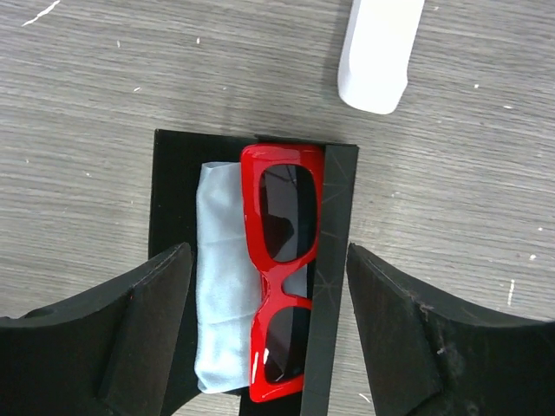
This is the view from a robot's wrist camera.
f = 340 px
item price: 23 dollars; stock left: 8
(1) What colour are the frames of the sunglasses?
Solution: Red
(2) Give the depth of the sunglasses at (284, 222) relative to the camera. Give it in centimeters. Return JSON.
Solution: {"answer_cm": 16.7}
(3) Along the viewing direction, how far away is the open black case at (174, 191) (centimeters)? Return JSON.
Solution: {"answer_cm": 15.6}
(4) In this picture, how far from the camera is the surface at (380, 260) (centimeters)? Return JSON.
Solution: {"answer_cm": 12.1}
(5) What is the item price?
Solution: The item price is 23 dollars.
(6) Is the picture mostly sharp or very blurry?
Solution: Mostly sharp
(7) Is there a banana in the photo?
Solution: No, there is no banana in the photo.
